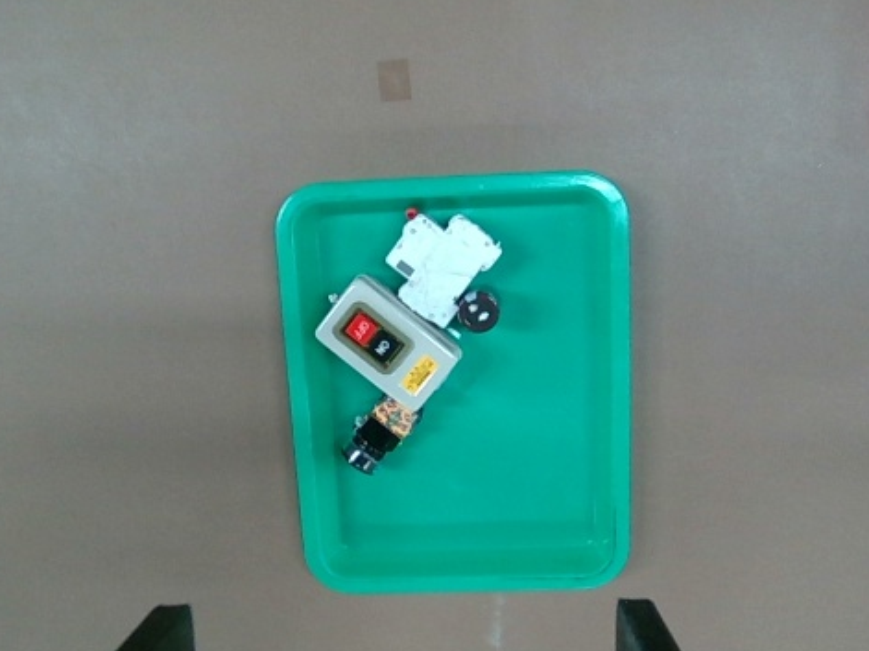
- gripper-frame up/down to the dark round capacitor located at (x=478, y=314): 5.3 cm up
- the green tray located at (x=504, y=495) distance along gripper axis: 42.4 cm
- the dark round capacitor located at (x=478, y=314) forward separation from the gripper tips along the gripper's axis: 36.0 cm
- lateral move to align with the green tray: 5.1 cm right
- the dark round capacitor located at (x=478, y=314) left-right relation to gripper: Right
